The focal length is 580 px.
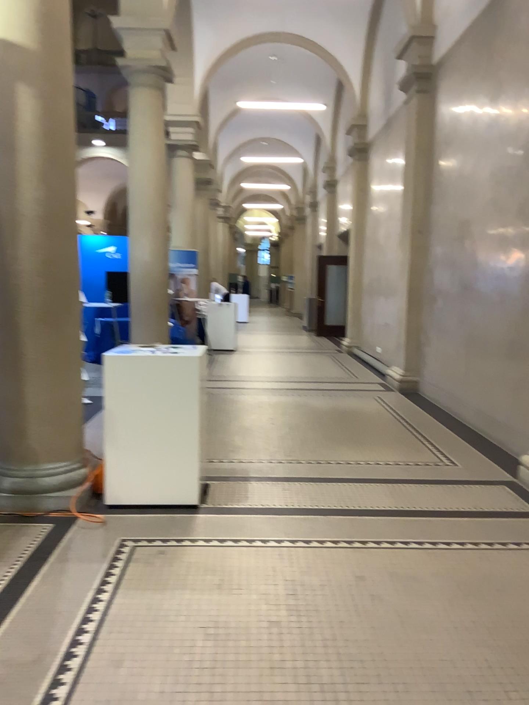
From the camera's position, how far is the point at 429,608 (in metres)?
2.63

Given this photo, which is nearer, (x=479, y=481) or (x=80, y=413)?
(x=80, y=413)

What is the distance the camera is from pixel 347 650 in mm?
2330

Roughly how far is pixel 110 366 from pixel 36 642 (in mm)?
1706

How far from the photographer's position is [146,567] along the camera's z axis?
9.71 feet

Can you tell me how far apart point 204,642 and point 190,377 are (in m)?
1.67

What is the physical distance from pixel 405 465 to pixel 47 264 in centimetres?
305

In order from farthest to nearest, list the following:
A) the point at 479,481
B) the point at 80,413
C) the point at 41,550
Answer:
the point at 479,481
the point at 80,413
the point at 41,550

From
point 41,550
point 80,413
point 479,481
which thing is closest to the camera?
point 41,550

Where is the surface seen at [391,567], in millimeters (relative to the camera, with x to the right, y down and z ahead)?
(659, 1147, 3010)

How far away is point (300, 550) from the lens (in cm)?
319

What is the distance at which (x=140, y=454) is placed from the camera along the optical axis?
371 centimetres

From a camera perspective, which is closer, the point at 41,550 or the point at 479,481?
the point at 41,550

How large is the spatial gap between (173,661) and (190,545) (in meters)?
0.98

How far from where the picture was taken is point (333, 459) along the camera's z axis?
4754mm

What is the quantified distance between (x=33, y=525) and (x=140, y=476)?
0.68 m

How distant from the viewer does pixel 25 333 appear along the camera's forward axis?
3.60 meters

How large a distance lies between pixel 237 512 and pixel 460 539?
1.34 m

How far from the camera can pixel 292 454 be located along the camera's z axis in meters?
4.86

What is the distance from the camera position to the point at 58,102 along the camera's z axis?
357cm

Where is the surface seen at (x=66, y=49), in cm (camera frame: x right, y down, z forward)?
(-121, -182, 360)

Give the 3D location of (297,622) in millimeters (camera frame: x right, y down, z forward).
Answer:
(147, 1193, 2510)
